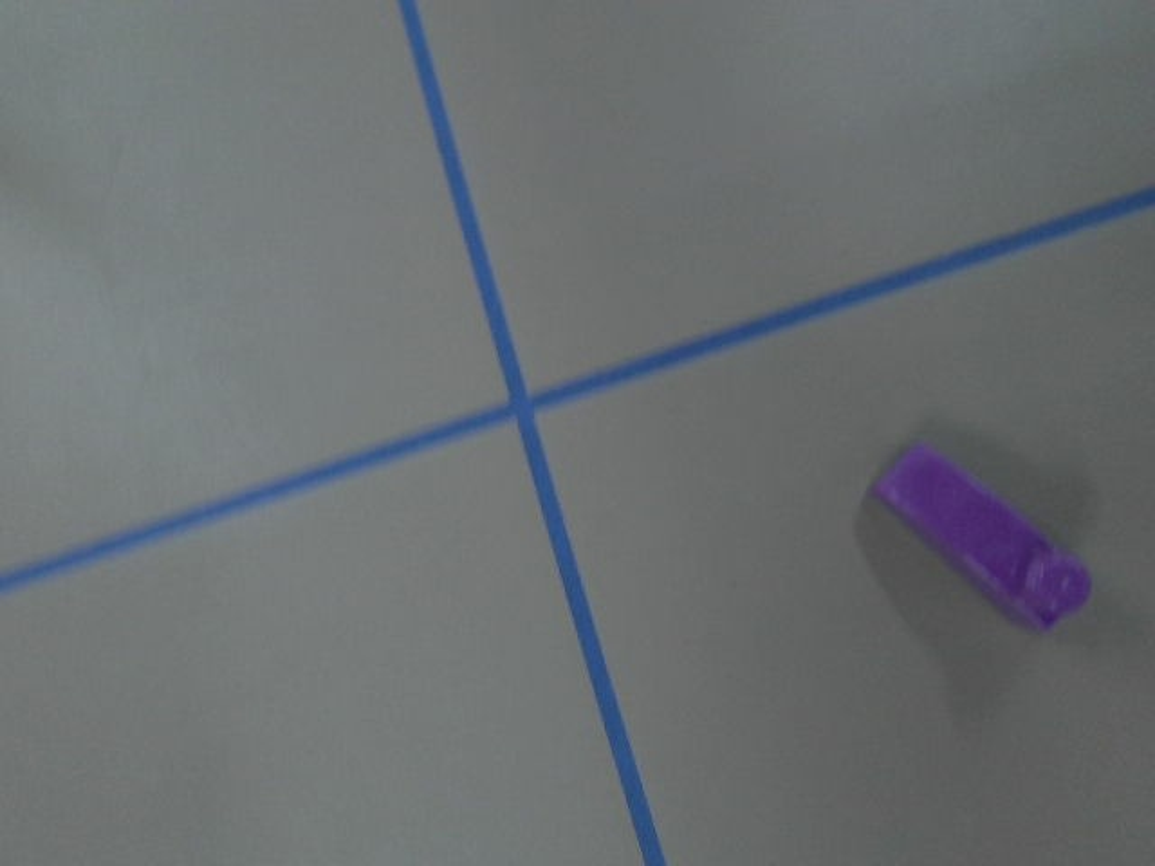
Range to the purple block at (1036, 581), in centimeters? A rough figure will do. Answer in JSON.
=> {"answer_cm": 36}
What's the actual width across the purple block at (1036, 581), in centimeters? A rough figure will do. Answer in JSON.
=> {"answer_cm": 4}
